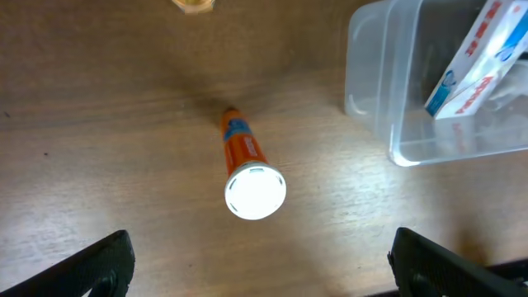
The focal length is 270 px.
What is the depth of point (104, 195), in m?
0.274
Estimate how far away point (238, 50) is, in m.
0.250
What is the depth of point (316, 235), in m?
0.348
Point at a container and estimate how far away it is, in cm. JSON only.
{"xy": [407, 33], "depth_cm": 17.8}
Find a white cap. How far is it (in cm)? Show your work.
Location: (256, 186)
Opposite edges: (225, 191), (285, 191)
Apparent size = 285 - 225 = 60 px
Actual size ~ 3.3 cm
Distance from the camera = focal length * actual size / apparent size = 270 * 3.3 / 60 = 14.8 cm
